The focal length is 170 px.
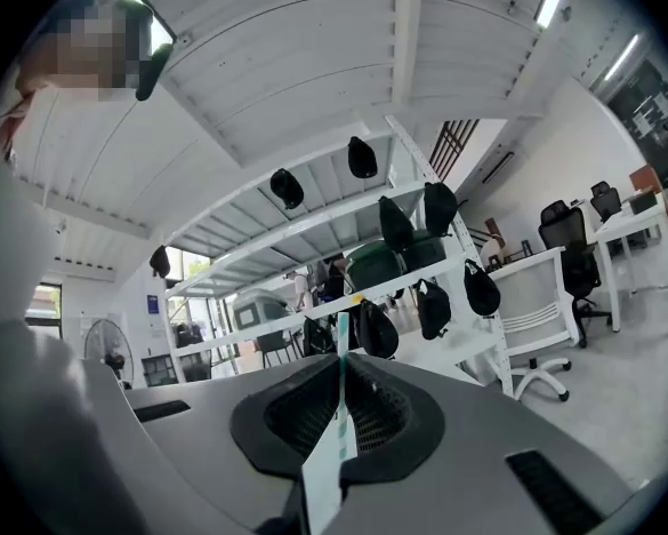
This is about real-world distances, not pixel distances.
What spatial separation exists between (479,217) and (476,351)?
5.062 m

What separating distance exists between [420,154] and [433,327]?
91.0 cm

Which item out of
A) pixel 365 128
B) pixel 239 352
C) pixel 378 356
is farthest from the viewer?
pixel 239 352

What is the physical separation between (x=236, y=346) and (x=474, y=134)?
8.154 metres

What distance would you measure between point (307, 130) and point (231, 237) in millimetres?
1392

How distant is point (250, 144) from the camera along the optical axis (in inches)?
63.33

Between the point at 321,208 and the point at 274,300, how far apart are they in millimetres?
898

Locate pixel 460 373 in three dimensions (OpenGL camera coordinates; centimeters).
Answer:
(41.5, -34.8, -43.2)

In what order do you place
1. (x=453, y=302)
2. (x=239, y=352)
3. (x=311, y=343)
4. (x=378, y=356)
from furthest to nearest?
(x=239, y=352), (x=453, y=302), (x=311, y=343), (x=378, y=356)

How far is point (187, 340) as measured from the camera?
3.369 meters

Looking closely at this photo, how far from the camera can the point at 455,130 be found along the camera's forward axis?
278.5cm

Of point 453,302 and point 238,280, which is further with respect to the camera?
point 238,280

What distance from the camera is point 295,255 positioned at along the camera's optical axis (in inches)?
49.41

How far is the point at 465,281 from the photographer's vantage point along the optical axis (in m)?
0.661

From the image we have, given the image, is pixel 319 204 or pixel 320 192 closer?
pixel 320 192

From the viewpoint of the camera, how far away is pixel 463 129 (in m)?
2.551

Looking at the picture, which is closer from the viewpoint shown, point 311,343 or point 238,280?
point 311,343

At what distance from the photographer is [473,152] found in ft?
8.581

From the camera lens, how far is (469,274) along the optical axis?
650 mm

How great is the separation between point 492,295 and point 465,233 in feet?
1.033

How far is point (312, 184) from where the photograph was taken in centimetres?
118.6

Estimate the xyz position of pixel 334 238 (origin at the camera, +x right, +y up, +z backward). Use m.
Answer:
(0.000, 0.202, -1.179)

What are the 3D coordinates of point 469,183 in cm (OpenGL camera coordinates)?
(342.4, 215.9, -342.0)
